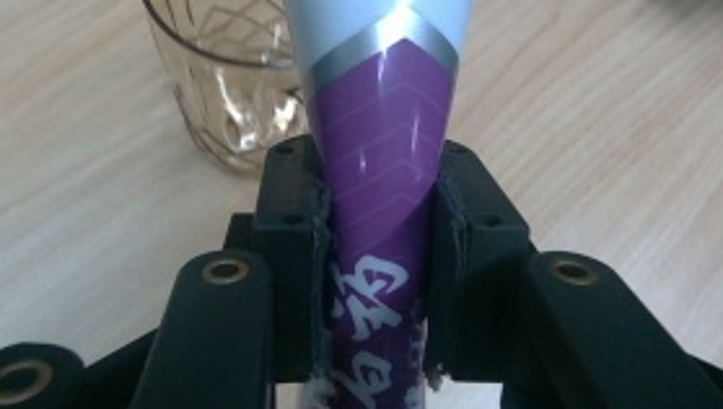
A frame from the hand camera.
Quick sanity check: the point at [628, 179] more than 20 inches out from the camera? Reply YES or NO. NO
How far back from the lens is the point at [421, 148]? A rough figure will do. Maybe 3 inches.
Tell me which of the point at [413, 159] and the point at [133, 40] sits nearer to the lens. The point at [413, 159], by the look of it.
Is the point at [594, 16] further away from the camera than the point at [252, 361]? Reply YES or NO. YES
Estimate how far from the lens the point at [576, 159] is. A rough figure will do. Its depth is about 11 inches.
Let me check the distance from the point at [594, 16] to the point at [576, 159]. A rough figure will do. Just about 4 inches.
Kindly provide the distance between the point at [413, 159] and the point at [133, 40]. A rough figure will do. Looks like 9 inches.
